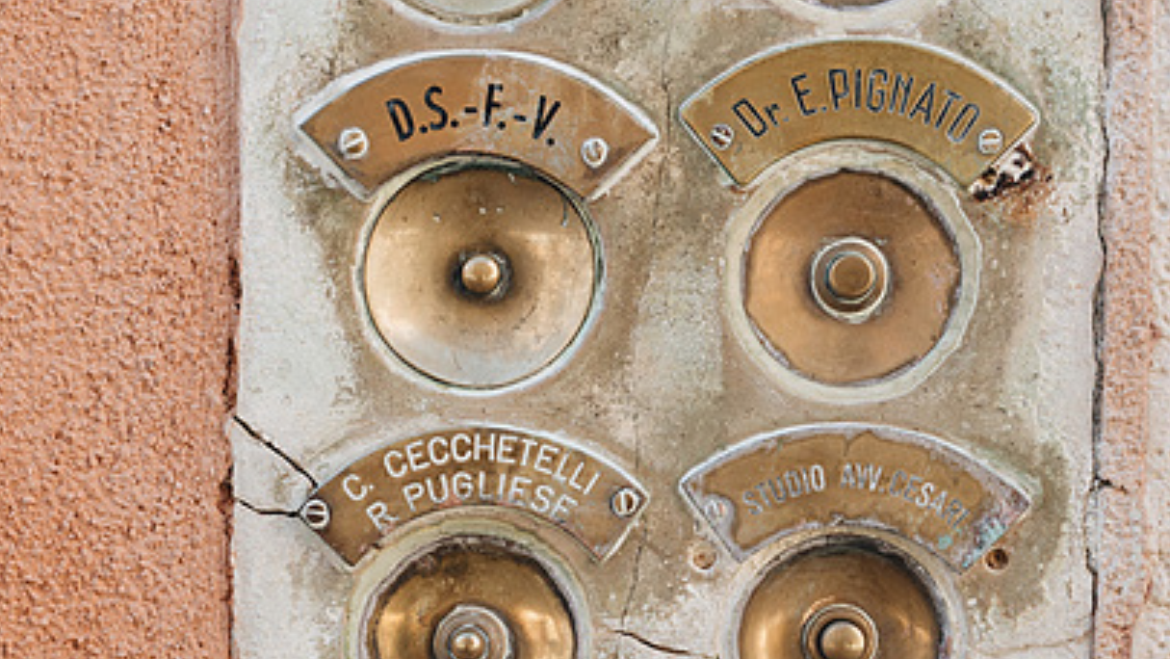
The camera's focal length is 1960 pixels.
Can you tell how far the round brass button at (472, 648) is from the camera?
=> Around 43.0 cm.
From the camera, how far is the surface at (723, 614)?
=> I'd estimate 42.9 cm.
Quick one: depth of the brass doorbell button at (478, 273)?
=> Somewhere near 43.4 cm.
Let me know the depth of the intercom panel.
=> About 42.8 cm from the camera.
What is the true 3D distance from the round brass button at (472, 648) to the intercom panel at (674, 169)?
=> Looks like 11.4 cm.
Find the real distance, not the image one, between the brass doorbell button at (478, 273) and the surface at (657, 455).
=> Around 5.6 cm, point to point.
